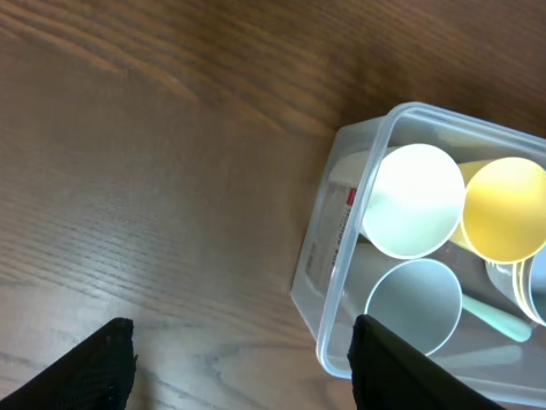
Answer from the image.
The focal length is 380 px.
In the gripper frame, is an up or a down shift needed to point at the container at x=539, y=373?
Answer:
Down.
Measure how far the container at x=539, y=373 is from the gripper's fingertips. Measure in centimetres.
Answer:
Roughly 39.8 centimetres.
